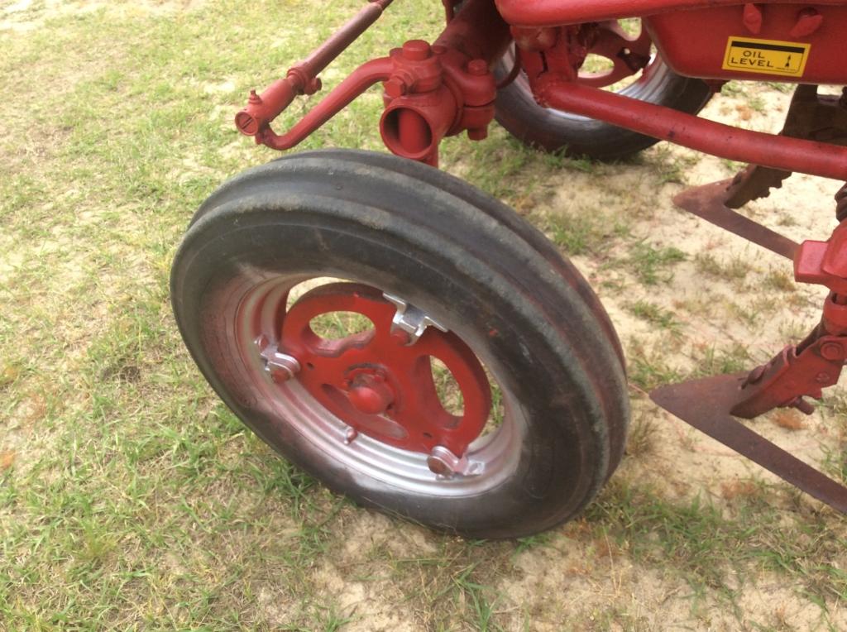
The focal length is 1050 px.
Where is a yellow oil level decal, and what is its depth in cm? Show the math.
Location: (766, 57)
Edge pixels: (725, 55), (807, 59)
Apparent size = sqrt((807 - 725)^2 + (59 - 55)^2) = 82 px
Physical size: about 9.2 cm
Distance from the camera = focal length * physical size / apparent size = 1050 * 9.2 / 82 = 117.8 cm
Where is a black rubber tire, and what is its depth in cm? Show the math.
Location: (438, 280)
Edge pixels: (212, 195), (622, 446)
Apparent size = sqrt((622 - 212)^2 + (446 - 195)^2) = 481 px
Physical size: about 54.9 cm
Distance from the camera = focal length * physical size / apparent size = 1050 * 54.9 / 481 = 119.8 cm
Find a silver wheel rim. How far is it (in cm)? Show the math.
Location: (332, 430)
Edge pixels: (226, 321), (500, 484)
Apparent size = sqrt((500 - 226)^2 + (484 - 321)^2) = 319 px
Physical size: about 44.6 cm
Distance from the camera = focal length * physical size / apparent size = 1050 * 44.6 / 319 = 146.8 cm
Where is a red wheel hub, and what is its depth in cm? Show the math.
Location: (385, 373)
Edge pixels: (287, 312), (480, 430)
Apparent size = sqrt((480 - 287)^2 + (430 - 312)^2) = 226 px
Physical size: about 30.4 cm
Distance from the camera = focal length * physical size / apparent size = 1050 * 30.4 / 226 = 141.2 cm
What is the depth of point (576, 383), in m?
1.156
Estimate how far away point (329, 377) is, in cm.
145.3
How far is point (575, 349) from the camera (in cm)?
116.4
